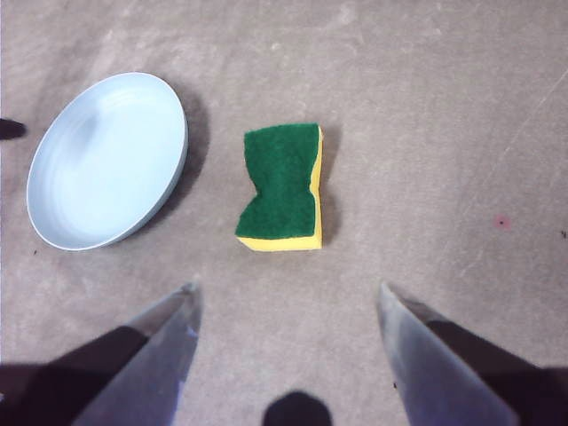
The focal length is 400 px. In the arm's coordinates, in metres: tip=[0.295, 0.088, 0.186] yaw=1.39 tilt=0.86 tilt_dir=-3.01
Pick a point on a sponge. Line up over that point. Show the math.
Sponge: at (280, 219)
Spot straight below the gripper: (369, 347)
Gap right in the picture: about -0.054 m
Gap up in the picture: about 0.090 m
Picture right, in the arm's axes = (cos(yaw), sin(yaw)) = (cos(1.39), sin(1.39)) = (0.180, 0.984)
Picture up, in the arm's axes = (-sin(yaw), cos(yaw)) = (-0.984, 0.180)
Move = gap right * picture right + gap up * picture up = -0.054 * (0.180, 0.984) + 0.090 * (-0.984, 0.180) = (-0.098, -0.037) m
Target = tip + move = (0.295, 0.088) + (-0.098, -0.037) = (0.197, 0.051) m
Distance to move = sqrt((-0.098)^2 + (-0.037)^2) = 0.105 m
Lined up to begin with (within 0.02 m)? 0.105 >= 0.02, so no
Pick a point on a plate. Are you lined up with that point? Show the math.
Plate: at (109, 159)
Spot straight below the gripper: (369, 347)
Gap right in the picture: about -0.261 m
Gap up in the picture: about 0.197 m
Picture right, in the arm's axes = (cos(yaw), sin(yaw)) = (cos(1.39), sin(1.39)) = (0.180, 0.984)
Picture up, in the arm's axes = (-sin(yaw), cos(yaw)) = (-0.984, 0.180)
Move = gap right * picture right + gap up * picture up = -0.261 * (0.180, 0.984) + 0.197 * (-0.984, 0.180) = (-0.241, -0.221) m
Target = tip + move = (0.295, 0.088) + (-0.241, -0.221) = (0.054, -0.133) m
Distance to move = sqrt((-0.241)^2 + (-0.221)^2) = 0.327 m
Lined up (within 0.02 m)? 0.327 >= 0.02, so no
